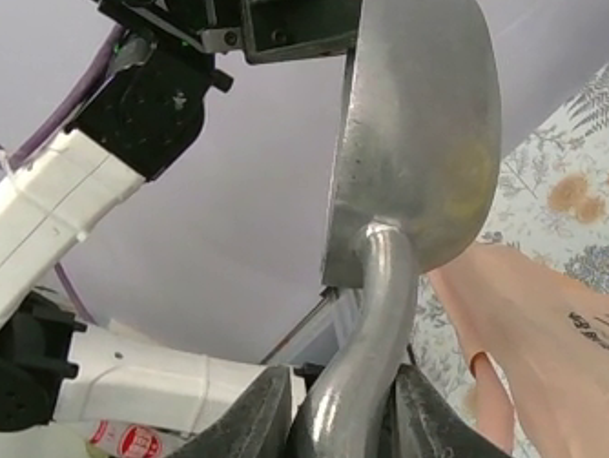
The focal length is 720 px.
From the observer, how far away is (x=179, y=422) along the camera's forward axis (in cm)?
59.1

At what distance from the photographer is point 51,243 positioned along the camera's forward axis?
0.458 metres

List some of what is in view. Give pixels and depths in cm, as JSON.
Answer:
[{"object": "scoop", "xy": [414, 99], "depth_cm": 17.2}]

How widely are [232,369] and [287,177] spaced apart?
0.301 meters

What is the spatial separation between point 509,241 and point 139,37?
18.01 inches

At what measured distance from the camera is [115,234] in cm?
86.8

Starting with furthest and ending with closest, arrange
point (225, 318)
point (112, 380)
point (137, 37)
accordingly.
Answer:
point (225, 318) → point (112, 380) → point (137, 37)

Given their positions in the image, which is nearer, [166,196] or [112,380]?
[112,380]

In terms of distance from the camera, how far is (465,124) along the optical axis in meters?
0.176

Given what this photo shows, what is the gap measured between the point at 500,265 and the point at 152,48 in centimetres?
21.6

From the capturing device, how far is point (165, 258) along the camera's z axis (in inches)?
35.25

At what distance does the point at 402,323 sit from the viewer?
14.9 cm

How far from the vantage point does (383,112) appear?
16.9 centimetres

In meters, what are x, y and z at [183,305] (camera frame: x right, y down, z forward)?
(-0.157, 0.101, 0.940)

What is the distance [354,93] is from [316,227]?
2.388 feet

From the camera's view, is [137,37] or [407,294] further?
[137,37]

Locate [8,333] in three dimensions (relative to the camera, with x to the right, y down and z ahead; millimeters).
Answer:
(-214, 76, 525)

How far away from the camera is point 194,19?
0.384m
